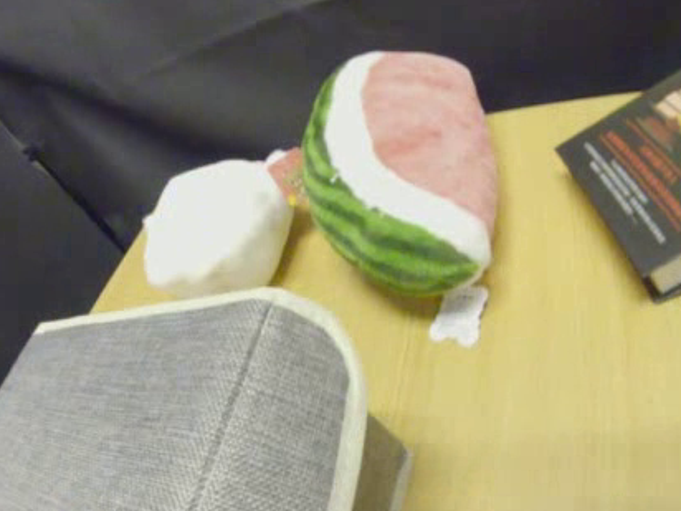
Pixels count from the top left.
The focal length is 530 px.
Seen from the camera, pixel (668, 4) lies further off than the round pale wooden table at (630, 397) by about 20 cm.
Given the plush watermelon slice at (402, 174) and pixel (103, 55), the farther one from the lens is pixel (103, 55).
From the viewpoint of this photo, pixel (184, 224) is 45 cm away.
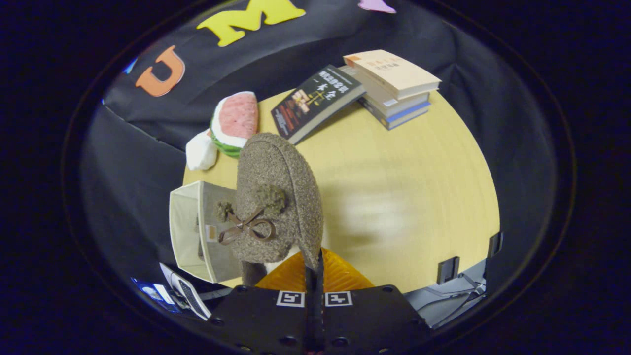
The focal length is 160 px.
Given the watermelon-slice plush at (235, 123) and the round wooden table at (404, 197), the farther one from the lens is the watermelon-slice plush.
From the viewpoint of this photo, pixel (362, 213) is 33 cm away.
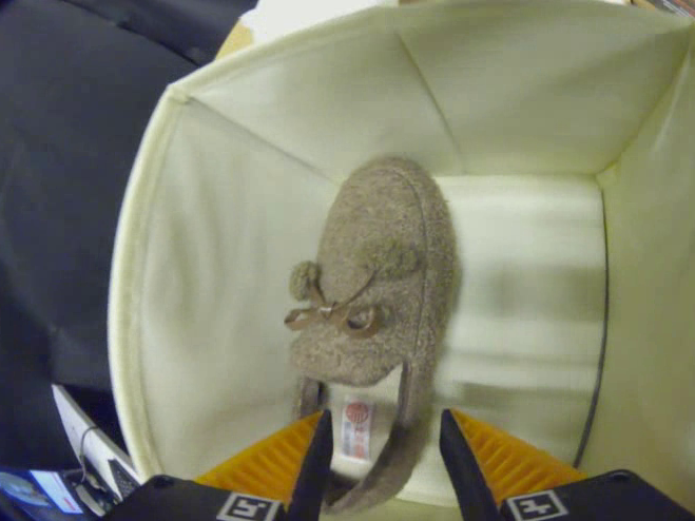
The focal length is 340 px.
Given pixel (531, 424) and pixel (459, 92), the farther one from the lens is pixel (531, 424).
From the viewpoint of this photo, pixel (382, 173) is 17 cm away.
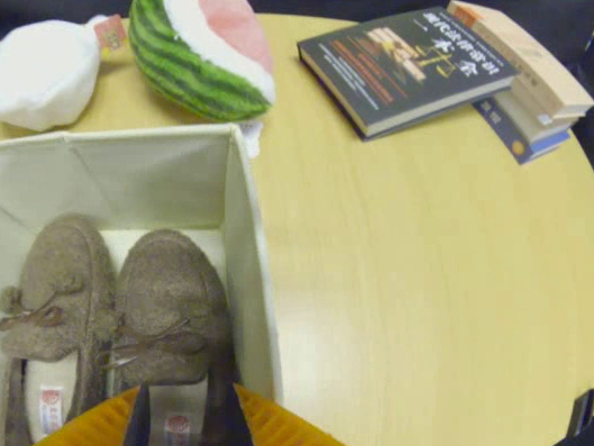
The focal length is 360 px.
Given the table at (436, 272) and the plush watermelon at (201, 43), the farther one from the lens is the table.
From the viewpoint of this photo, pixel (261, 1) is 56 cm away.
